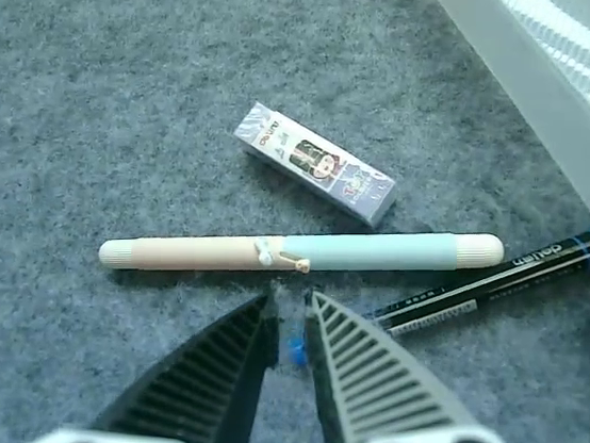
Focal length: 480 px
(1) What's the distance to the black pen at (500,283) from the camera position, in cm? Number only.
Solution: 15.6
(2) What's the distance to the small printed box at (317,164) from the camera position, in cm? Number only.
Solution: 17.4
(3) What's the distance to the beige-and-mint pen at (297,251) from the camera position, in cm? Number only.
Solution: 17.1
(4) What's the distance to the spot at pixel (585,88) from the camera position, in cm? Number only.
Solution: 12.8
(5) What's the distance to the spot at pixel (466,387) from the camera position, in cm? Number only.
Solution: 15.8
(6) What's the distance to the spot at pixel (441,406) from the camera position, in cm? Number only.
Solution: 8.5
